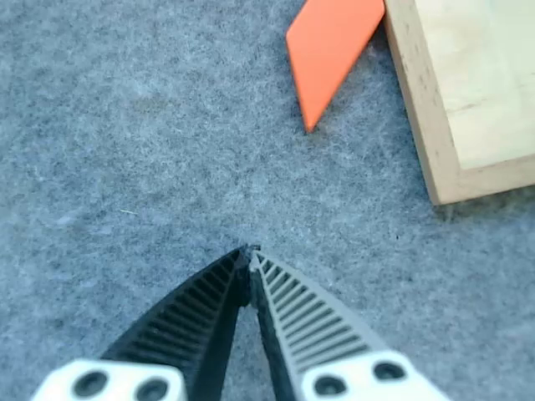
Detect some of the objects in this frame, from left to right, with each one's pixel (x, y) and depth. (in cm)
orange parallelogram block: [326, 38]; 12.6 cm
wooden tray: [466, 70]; 12.6 cm

